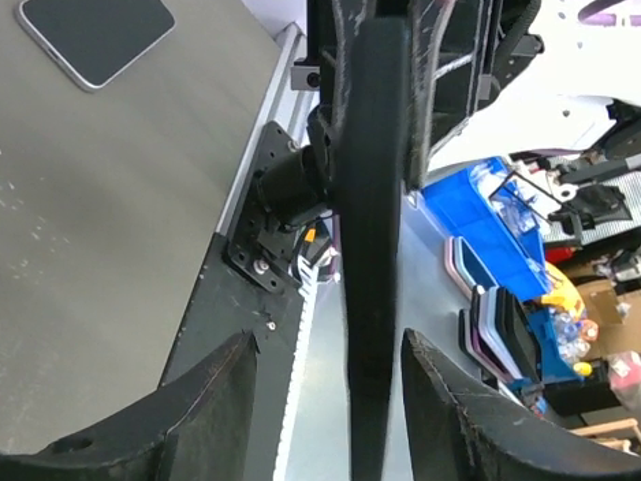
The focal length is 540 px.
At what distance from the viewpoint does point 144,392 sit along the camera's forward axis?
34.1 cm

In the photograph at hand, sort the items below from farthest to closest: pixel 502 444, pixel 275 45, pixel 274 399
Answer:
1. pixel 275 45
2. pixel 274 399
3. pixel 502 444

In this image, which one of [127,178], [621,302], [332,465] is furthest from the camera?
[621,302]

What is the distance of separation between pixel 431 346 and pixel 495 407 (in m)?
0.040

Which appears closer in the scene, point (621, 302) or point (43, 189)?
point (43, 189)

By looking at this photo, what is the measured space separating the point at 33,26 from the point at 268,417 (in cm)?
32.9

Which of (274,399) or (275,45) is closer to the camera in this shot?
(274,399)

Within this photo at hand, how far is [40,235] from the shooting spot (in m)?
0.324

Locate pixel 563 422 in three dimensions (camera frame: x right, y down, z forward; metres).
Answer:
(1.920, 1.438, 4.092)

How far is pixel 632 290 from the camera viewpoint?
4268mm

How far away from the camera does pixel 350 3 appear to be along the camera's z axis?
158 mm

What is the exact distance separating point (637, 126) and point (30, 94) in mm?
467

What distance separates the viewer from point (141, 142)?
42.2 cm

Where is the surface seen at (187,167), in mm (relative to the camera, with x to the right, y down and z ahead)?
(-112, -61, 455)

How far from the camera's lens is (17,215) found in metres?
0.317

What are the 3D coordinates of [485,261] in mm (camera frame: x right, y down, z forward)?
(292, 38, 941)

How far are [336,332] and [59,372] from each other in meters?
0.295

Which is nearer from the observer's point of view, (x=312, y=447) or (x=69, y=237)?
(x=69, y=237)

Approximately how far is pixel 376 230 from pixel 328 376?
0.423 meters

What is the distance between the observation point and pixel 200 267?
1.391 feet

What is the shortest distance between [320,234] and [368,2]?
0.424m

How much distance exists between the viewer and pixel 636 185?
412.3 cm

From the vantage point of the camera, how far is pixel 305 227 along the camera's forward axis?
0.549 metres
